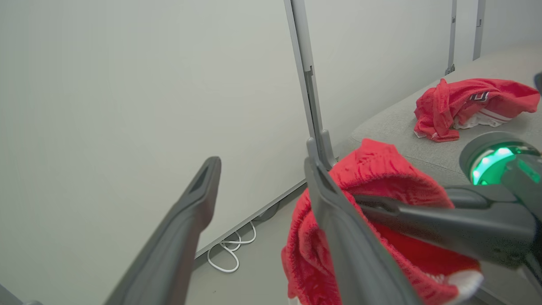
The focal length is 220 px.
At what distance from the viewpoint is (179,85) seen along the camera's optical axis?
22.01 inches

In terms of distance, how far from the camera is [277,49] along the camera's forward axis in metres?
0.681

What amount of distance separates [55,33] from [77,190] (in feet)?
1.131

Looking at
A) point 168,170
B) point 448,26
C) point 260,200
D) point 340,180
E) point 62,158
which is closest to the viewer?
point 340,180

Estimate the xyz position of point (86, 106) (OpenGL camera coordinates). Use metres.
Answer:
(-0.412, 0.103, -0.468)

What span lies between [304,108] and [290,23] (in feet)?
0.935

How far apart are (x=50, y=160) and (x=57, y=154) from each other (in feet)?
0.065

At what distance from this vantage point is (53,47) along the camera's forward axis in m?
0.410

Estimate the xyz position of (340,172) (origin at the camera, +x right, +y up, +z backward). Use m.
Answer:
(0.038, -0.011, -0.119)

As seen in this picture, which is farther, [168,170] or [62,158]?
[168,170]

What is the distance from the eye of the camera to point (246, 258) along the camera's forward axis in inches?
29.29

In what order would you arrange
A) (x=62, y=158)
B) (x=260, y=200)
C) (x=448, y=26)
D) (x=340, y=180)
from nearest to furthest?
(x=340, y=180) < (x=62, y=158) < (x=260, y=200) < (x=448, y=26)

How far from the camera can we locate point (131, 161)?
548 mm

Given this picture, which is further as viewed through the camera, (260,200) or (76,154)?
(260,200)

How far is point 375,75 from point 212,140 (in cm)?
76.7

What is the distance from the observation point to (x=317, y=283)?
0.120 metres

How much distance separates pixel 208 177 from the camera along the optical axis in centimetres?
9.1

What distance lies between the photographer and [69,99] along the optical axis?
44.9cm

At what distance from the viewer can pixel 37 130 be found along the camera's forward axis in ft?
1.422

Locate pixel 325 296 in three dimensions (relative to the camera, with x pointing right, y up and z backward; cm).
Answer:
(3.0, -8.0, -12.0)

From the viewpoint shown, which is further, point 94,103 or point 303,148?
point 303,148

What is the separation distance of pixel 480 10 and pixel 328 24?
922 millimetres

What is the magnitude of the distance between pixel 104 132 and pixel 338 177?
0.577m
